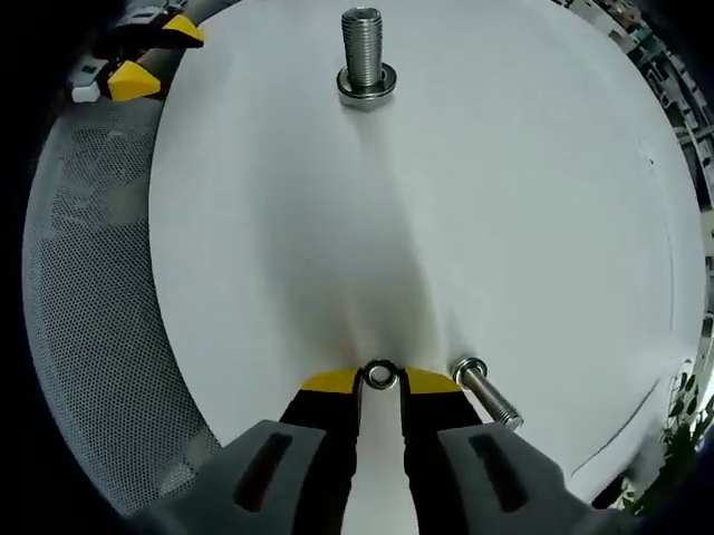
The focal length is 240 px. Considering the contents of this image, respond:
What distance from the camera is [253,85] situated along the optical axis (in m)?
0.129

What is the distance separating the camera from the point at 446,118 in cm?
12.4

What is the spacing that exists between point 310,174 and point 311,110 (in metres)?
0.049

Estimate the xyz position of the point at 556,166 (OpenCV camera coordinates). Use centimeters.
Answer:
(13.5, -7.3, 12.1)

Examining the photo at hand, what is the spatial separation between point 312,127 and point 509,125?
0.440ft

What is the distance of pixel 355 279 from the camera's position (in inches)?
4.88

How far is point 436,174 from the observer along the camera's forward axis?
0.124 m

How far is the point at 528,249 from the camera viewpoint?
0.398 ft

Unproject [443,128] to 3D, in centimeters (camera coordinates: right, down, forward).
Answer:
(4.5, -8.6, 12.4)

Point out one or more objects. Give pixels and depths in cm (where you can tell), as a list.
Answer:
- white table (502,190): 12.2 cm
- threaded stud (364,56)
- loose bolt (485,392): 8.5 cm
- washer (382,375): 12.3 cm

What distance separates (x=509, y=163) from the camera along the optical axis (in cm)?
12.2

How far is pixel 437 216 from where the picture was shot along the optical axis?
0.404ft

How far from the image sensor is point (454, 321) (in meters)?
0.122

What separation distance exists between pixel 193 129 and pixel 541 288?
288 mm

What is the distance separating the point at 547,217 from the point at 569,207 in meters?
0.028
